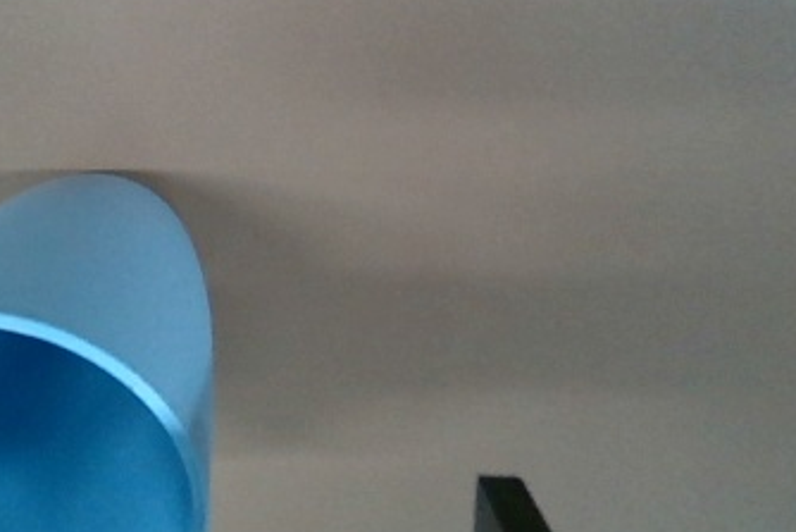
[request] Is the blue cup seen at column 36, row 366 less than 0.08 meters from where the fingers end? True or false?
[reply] false
